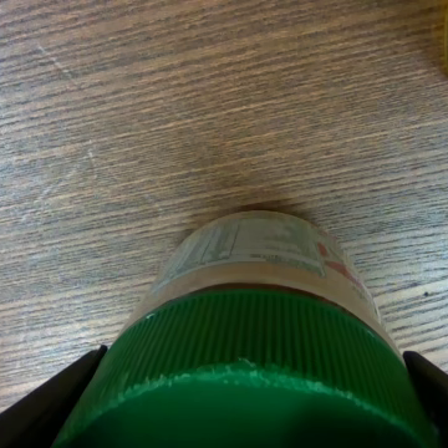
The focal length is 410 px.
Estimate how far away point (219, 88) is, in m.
0.12
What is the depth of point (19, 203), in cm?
12.6
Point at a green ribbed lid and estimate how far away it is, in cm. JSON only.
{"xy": [250, 367], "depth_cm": 6.0}
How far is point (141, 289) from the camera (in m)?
0.14
